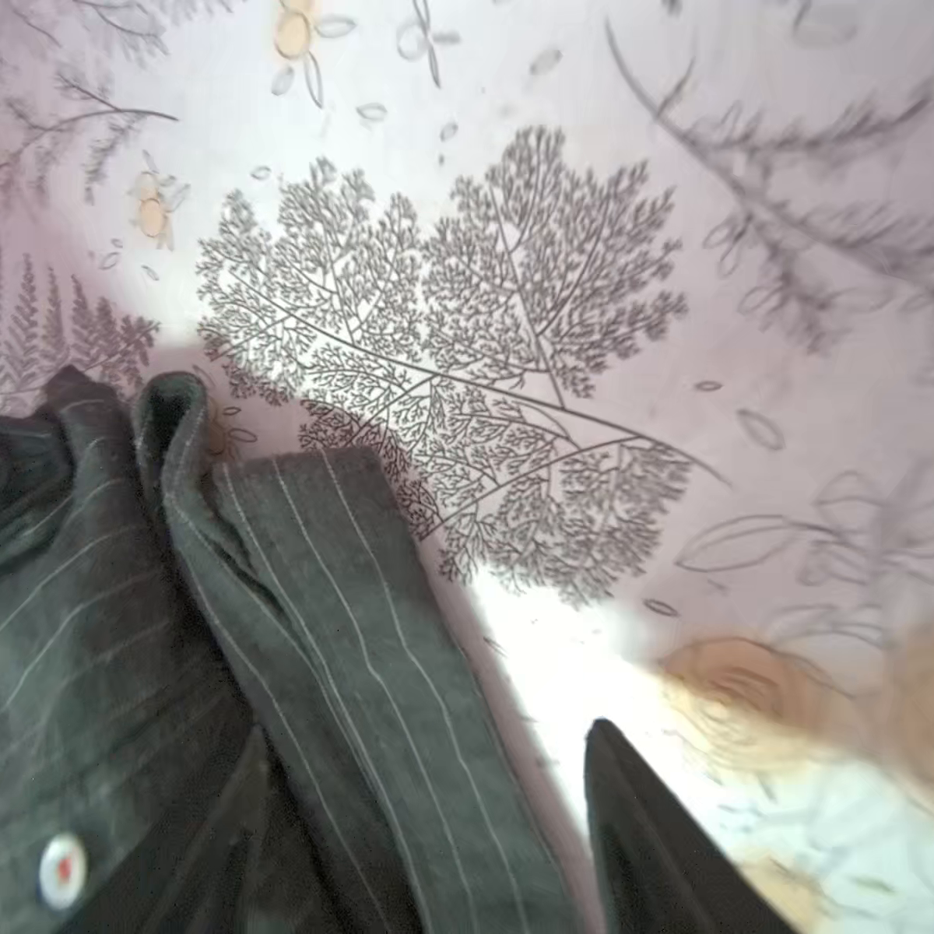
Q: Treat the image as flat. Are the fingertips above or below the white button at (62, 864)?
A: The fingertips appear above the white button at (62, 864) in the image.
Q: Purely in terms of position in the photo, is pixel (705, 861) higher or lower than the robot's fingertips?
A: Pixel (705, 861) is lower in the photo.
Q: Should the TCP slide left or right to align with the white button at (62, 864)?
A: Left, that's it.
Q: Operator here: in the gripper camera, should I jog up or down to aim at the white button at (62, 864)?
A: In the picture, down.
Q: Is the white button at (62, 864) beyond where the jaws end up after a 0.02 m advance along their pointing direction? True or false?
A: False.
